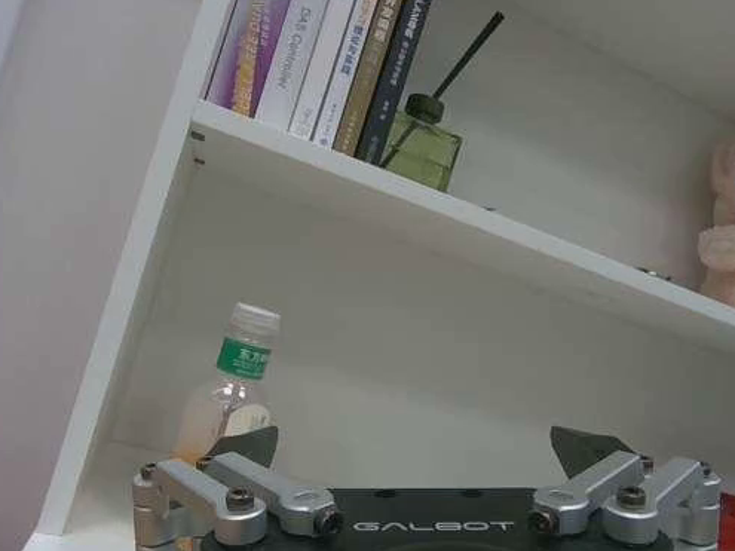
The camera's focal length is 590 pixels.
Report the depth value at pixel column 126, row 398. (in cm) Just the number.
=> 66.6
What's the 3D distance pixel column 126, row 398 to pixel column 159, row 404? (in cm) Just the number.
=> 3.6
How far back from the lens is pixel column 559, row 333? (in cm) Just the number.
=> 81.4
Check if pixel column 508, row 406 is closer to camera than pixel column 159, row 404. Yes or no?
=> No.
